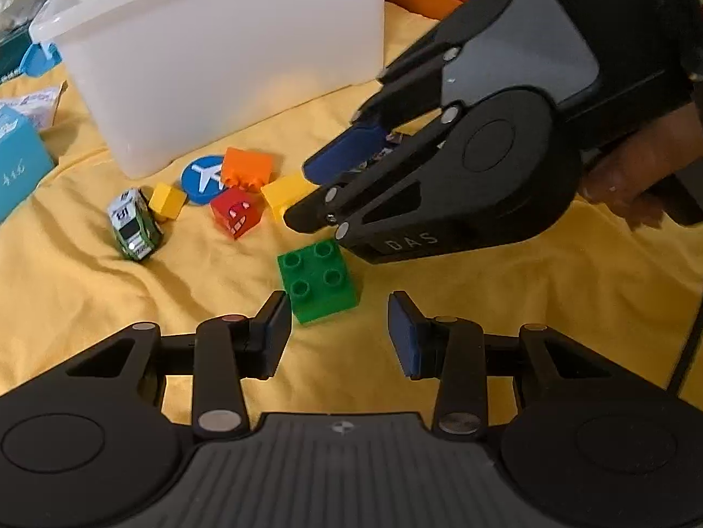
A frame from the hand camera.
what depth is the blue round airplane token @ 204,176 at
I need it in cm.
25.8
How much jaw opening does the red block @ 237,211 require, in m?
0.027
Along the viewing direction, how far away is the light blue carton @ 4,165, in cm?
25.2
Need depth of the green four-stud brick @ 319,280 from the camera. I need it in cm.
18.6
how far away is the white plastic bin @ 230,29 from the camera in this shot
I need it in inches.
9.6
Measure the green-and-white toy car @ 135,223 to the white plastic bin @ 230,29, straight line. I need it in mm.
138
